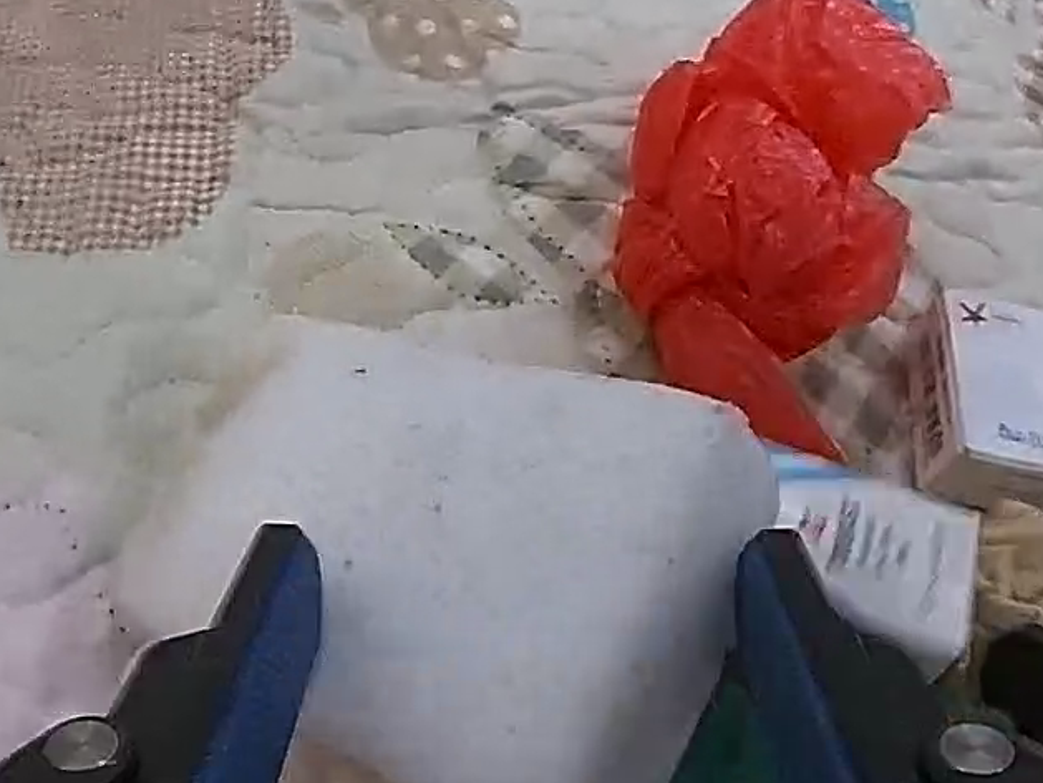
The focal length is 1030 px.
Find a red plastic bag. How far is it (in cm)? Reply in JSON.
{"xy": [756, 241], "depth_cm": 18.3}
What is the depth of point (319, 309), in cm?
20.0
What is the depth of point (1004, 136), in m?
0.273
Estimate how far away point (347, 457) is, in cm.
12.6
